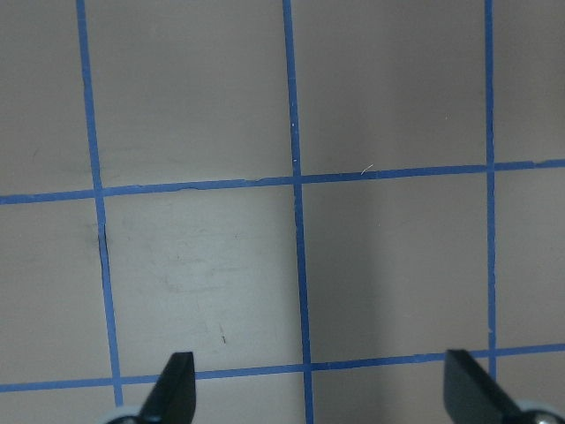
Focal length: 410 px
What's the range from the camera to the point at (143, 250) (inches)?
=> Approximately 19.8 in.
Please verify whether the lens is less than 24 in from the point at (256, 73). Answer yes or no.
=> Yes.
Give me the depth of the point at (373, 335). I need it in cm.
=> Close to 52.1 cm.
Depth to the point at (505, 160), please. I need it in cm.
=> It's 50.8 cm away.
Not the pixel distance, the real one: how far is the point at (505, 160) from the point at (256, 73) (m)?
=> Around 0.325 m.
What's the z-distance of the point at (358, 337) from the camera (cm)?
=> I'd estimate 52.1 cm.
